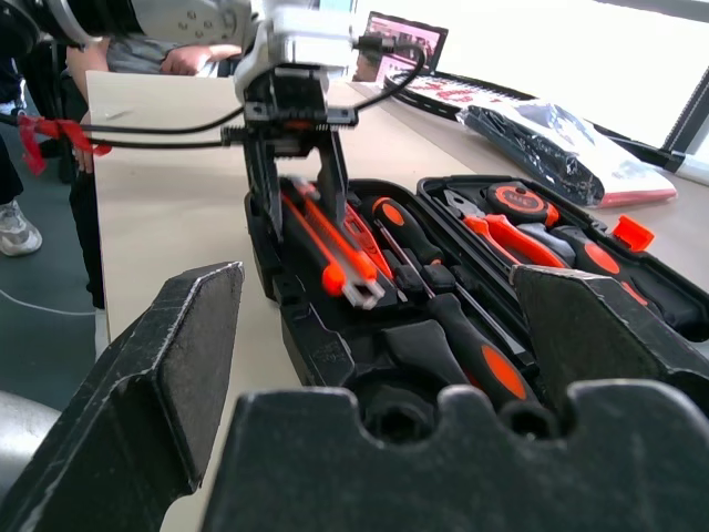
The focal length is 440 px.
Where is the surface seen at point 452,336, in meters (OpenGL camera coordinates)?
(0.056, -0.039, -0.234)

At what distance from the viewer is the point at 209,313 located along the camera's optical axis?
0.078 metres

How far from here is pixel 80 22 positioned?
0.316 meters

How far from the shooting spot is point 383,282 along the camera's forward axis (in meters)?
0.260

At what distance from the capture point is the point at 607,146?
558 millimetres

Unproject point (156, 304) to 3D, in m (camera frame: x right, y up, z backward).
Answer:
(-0.031, -0.007, -0.071)

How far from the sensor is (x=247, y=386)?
21.4 centimetres

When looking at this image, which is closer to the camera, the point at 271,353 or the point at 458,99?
the point at 271,353

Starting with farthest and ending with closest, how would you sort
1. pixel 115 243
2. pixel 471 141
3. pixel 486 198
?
pixel 471 141
pixel 486 198
pixel 115 243

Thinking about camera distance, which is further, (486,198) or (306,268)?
(486,198)

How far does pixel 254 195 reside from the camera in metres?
0.290

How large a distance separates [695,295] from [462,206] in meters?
0.171

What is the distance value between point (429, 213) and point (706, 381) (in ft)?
0.908

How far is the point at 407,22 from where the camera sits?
3.337 feet

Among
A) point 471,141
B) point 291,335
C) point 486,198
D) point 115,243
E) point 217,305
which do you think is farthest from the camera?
point 471,141

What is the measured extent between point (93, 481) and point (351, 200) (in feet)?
0.948

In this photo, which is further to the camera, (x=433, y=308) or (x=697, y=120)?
(x=697, y=120)

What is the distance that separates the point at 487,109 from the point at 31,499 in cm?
59.9

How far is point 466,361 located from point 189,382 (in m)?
0.179

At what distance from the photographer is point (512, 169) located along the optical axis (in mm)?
538

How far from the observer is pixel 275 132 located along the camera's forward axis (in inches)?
11.15

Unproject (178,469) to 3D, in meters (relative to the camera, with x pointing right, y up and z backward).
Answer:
(-0.027, -0.032, -0.068)

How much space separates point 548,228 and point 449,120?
35.3cm
